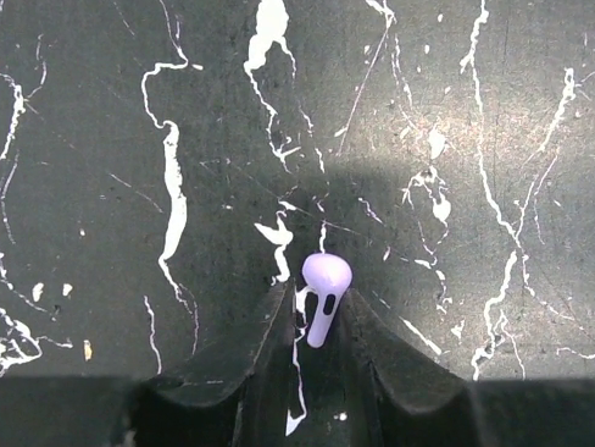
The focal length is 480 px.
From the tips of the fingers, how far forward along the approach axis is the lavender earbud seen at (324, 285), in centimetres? 0.8
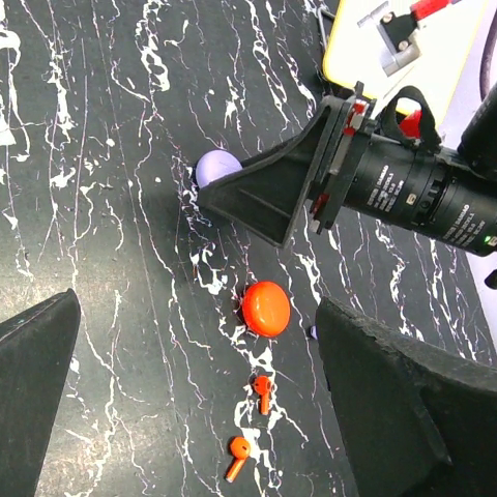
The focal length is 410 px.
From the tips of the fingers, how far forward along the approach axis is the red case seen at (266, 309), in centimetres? 10.7
